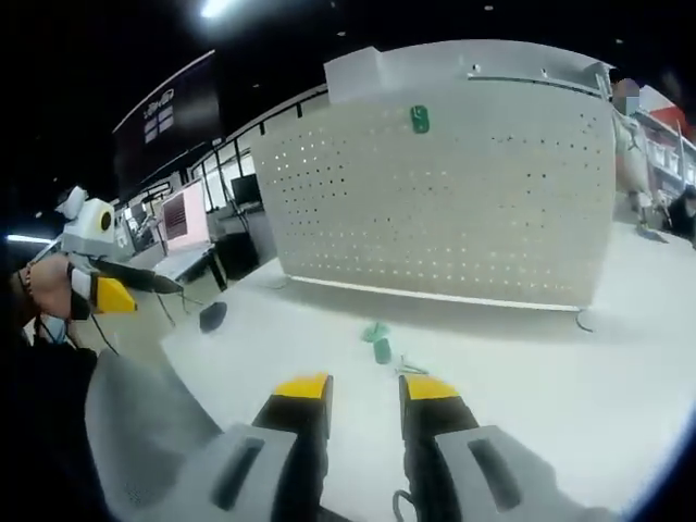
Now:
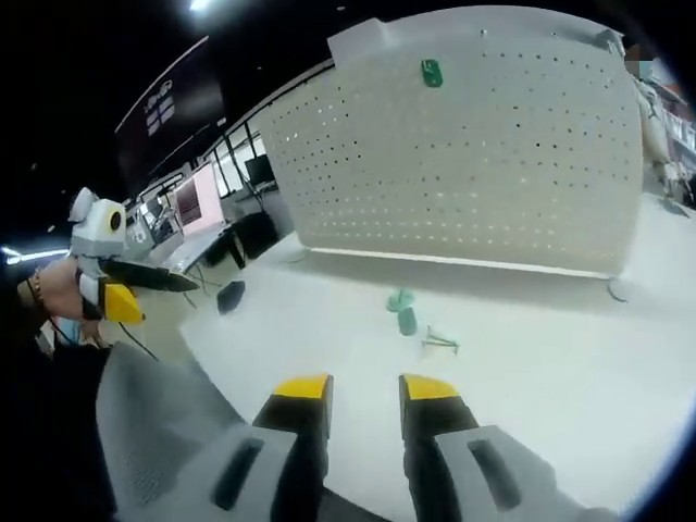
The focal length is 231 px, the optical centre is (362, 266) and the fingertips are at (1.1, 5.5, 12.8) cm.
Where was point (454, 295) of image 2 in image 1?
[426, 328]
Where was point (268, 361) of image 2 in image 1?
[250, 381]
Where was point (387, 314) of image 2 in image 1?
[363, 344]
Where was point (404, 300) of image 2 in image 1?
[380, 332]
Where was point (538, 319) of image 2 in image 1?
[506, 350]
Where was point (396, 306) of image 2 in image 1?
[372, 336]
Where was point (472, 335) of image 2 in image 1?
[444, 364]
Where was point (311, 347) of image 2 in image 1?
[292, 370]
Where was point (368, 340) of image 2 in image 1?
[345, 367]
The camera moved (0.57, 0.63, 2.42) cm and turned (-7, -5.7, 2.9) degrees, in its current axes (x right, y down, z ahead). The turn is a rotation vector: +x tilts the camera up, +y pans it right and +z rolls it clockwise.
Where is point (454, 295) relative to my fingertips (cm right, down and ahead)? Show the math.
Same point in image 1: (426, 328)
Lens distortion: small
Corrected for the turn = (426, 328) rotated by (7, 5.7, -2.9) degrees = (452, 296)
Parallax in x = 452 − 454 = -2 px, too small to triangulate
Estimated depth ≈ 32.8 cm
Right of the camera ≈ 13.8 cm
Down from the camera ≈ 4.3 cm
Offset = (right, down, depth) − fingertips = (13.8, 4.3, 32.8) − (1.1, 5.5, 12.8) = (12.7, -1.2, 20.0) cm
Would the fingertips close on that exact spot? no
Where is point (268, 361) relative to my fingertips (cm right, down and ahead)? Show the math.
Same point in image 1: (250, 381)
Lens distortion: too large to triangulate
Estimated depth ≈ 30.4 cm
Right of the camera ≈ -14.2 cm
Down from the camera ≈ 14.2 cm
Offset = (right, down, depth) − fingertips = (-14.2, 14.2, 30.4) − (1.1, 5.5, 12.8) = (-15.3, 8.7, 17.6) cm
Would the fingertips close on that exact spot? no
